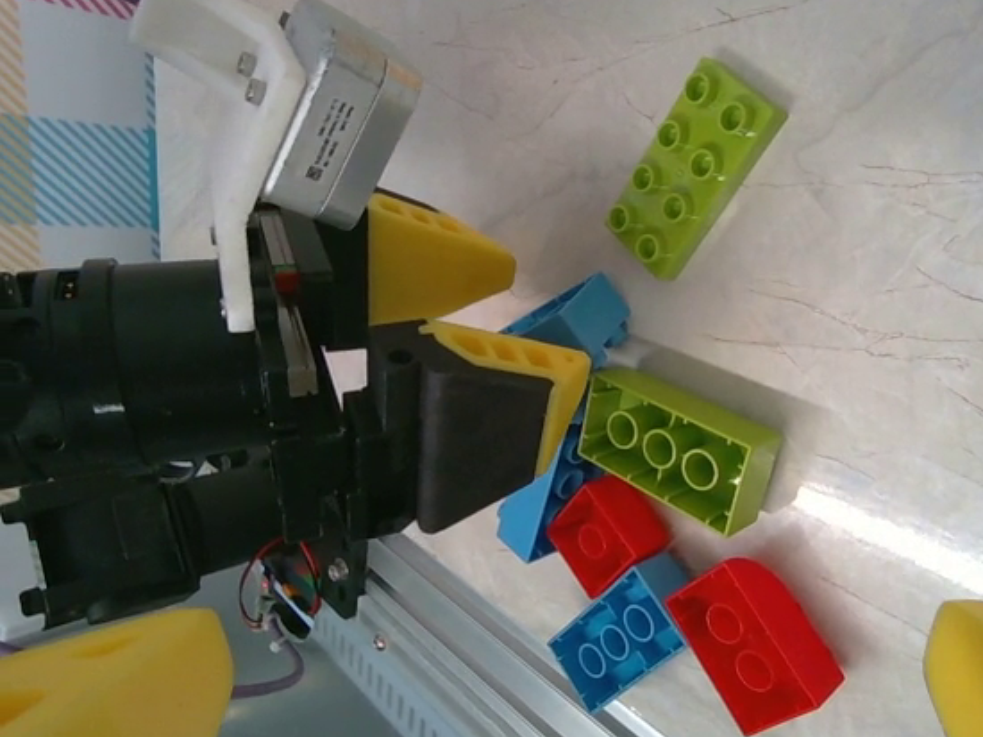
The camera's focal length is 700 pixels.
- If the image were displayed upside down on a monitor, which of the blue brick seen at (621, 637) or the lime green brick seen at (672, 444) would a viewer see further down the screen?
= the lime green brick
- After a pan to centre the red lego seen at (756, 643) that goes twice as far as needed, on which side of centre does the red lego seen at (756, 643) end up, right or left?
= left
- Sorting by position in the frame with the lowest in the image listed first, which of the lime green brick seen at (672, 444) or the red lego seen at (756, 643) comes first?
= the red lego
